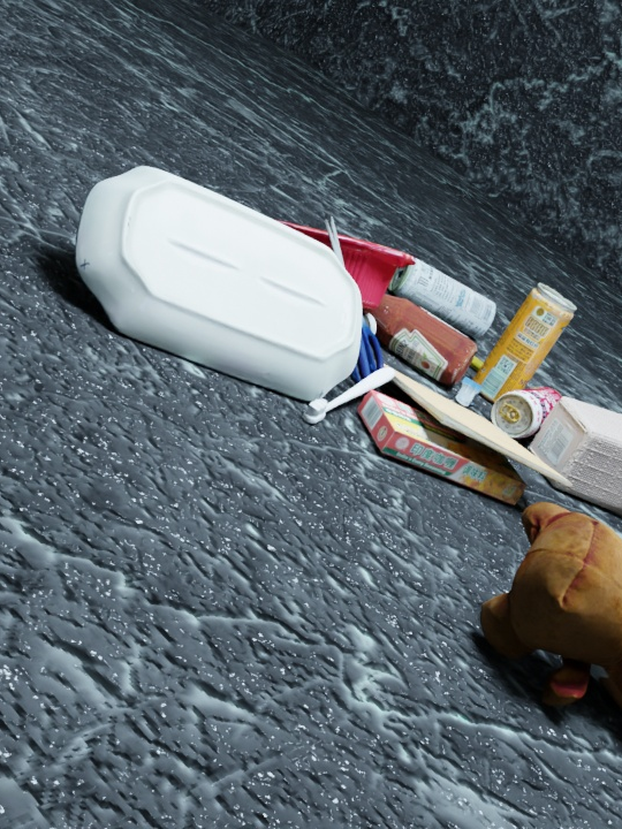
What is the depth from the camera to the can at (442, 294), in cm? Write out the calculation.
Edges: (397, 271), (491, 324)
True span parallel to the image plane ≈ 14.9 cm
Apparent span = sqrt((491 - 397)^2 + (324 - 271)^2) = 108 px
Focal length ≈ 1060 px
Distance = focal length * true span / apparent span = 1060 * 14.9 / 108 = 146.2 cm
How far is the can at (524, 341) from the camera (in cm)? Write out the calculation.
Edges: (558, 292), (487, 399)
True span parallel to the image plane ≈ 15.3 cm
Apparent span = sqrt((558 - 487)^2 + (399 - 292)^2) = 128 px
Distance = focal length * true span / apparent span = 1060 * 15.3 / 128 = 126.7 cm
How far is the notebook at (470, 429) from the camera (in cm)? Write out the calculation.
Edges: (392, 382), (561, 474)
True span parallel to the image plane ≈ 18.8 cm
Apparent span = sqrt((561 - 392)^2 + (474 - 382)^2) = 192 px
Distance = focal length * true span / apparent span = 1060 * 18.8 / 192 = 103.8 cm
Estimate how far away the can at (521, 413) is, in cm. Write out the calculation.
Edges: (547, 386), (511, 437)
True span parallel to the image plane ≈ 7.1 cm
Apparent span = sqrt((547 - 511)^2 + (437 - 386)^2) = 62 px
Distance = focal length * true span / apparent span = 1060 * 7.1 / 62 = 121.4 cm
